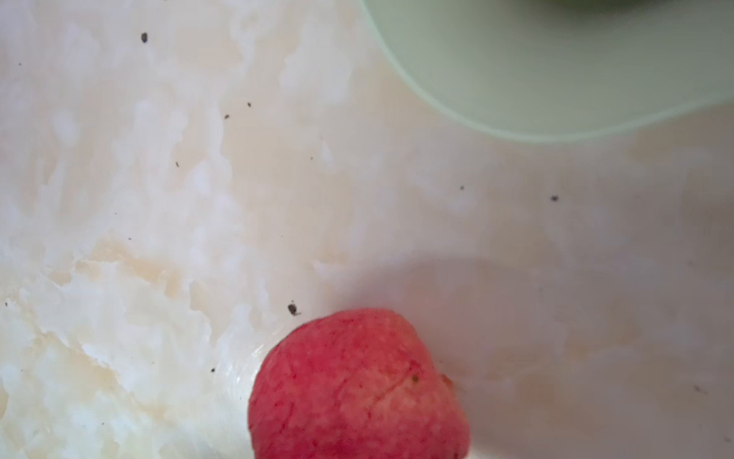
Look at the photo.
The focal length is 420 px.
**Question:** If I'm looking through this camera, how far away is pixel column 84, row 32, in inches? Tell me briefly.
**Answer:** Roughly 6.9 in from the viewpoint.

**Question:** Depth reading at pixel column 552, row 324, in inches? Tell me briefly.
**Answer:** 4.8 in from the camera.

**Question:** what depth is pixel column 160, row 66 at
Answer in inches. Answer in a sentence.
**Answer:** It's about 6.4 in away.

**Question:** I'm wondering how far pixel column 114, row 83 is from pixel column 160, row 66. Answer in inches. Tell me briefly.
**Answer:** Approximately 1.0 in.

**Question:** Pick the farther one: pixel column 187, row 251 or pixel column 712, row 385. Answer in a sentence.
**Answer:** Pixel column 187, row 251, it's more distant.

